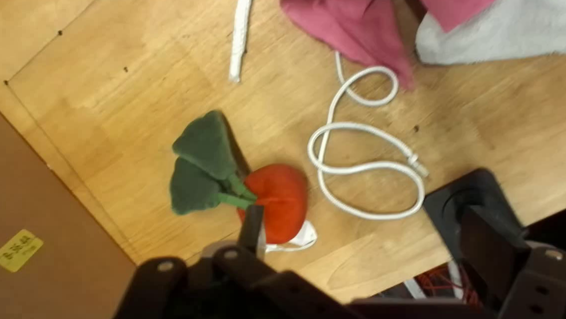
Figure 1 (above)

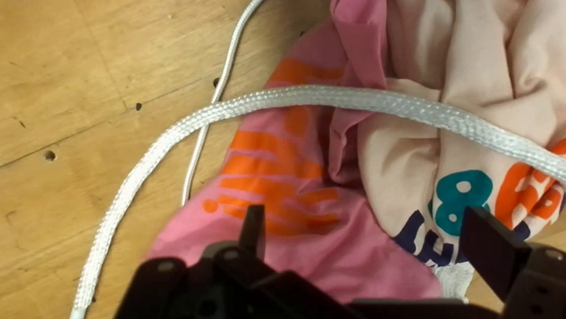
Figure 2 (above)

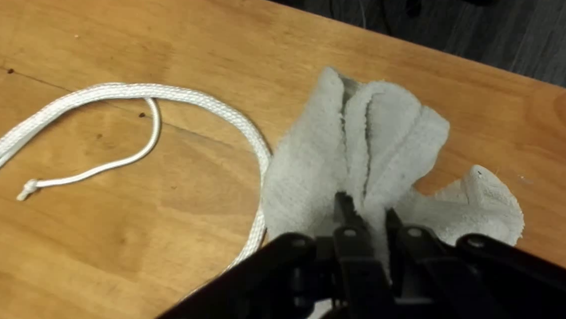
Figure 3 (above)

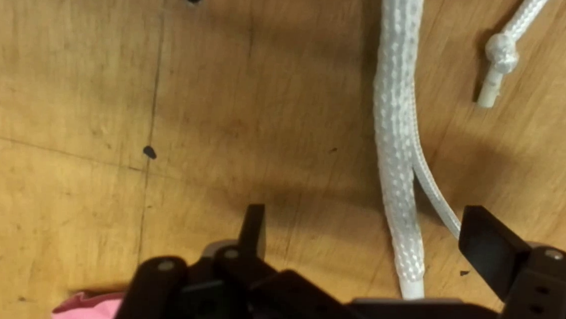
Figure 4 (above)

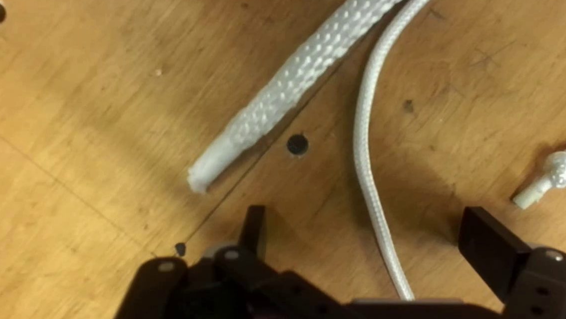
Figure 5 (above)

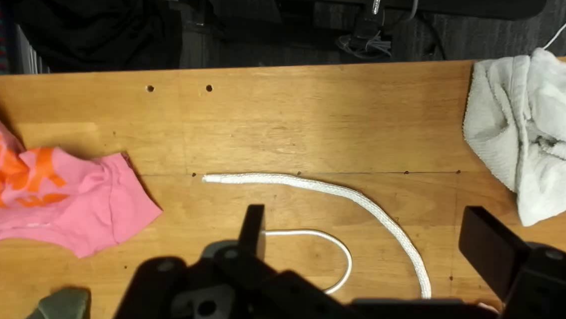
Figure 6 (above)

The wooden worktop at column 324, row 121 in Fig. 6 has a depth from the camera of 488 millimetres.
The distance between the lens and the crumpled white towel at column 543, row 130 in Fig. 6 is 415 millimetres.
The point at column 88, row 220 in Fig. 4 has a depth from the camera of 183 millimetres.
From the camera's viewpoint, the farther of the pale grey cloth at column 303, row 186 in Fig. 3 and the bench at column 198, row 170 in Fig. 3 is the bench.
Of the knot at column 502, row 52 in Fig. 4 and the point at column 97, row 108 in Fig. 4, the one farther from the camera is the point at column 97, row 108 in Fig. 4.
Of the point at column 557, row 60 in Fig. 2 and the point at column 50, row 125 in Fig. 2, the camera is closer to the point at column 557, row 60 in Fig. 2.
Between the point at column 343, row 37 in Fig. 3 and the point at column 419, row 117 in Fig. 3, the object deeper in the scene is the point at column 343, row 37 in Fig. 3.
